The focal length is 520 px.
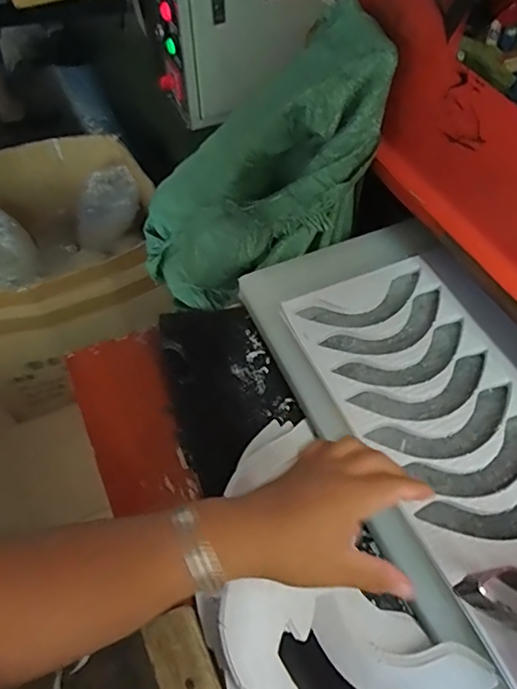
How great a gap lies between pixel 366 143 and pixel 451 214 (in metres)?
0.124

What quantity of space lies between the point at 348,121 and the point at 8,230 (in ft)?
4.080

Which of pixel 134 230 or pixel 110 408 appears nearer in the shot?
pixel 110 408

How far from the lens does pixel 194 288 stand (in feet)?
2.875

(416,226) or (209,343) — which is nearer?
(209,343)

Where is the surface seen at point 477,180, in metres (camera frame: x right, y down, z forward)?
(0.224, -0.168, 0.531)

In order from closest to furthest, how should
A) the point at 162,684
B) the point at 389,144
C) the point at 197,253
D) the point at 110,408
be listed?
the point at 162,684 → the point at 110,408 → the point at 389,144 → the point at 197,253

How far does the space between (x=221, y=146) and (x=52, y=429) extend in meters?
1.173

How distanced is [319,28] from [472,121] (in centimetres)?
23.8

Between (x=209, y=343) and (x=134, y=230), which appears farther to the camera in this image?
(x=134, y=230)

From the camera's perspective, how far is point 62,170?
59.35 inches

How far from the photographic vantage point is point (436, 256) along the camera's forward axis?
61.7 centimetres

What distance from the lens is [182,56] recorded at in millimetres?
1019

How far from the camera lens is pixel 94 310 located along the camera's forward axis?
52.74 inches

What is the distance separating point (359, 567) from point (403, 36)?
529 millimetres

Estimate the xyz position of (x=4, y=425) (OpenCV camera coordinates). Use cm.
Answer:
(-79.3, 25.3, 162.6)

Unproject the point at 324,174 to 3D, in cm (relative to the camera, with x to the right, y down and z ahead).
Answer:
(7.8, -19.9, 60.9)

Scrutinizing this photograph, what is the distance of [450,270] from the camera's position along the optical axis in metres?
0.604

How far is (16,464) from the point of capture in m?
1.644

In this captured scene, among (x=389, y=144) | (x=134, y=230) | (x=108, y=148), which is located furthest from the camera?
(x=134, y=230)

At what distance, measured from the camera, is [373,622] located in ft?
1.449

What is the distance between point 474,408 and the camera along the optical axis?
532 millimetres

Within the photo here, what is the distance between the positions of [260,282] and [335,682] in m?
0.411
